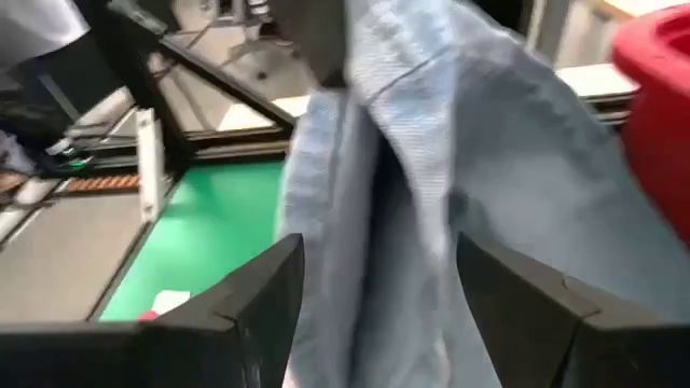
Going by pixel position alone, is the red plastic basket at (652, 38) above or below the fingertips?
In the picture, the red plastic basket at (652, 38) is above the fingertips.

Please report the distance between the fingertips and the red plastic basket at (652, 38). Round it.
About 23 cm.

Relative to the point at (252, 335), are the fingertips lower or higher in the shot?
In the shot, the fingertips appear higher than the point at (252, 335).

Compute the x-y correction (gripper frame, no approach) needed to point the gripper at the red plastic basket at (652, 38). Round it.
Go 18 cm to the right and 7 cm up.

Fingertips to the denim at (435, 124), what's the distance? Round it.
Distance is 4 cm.

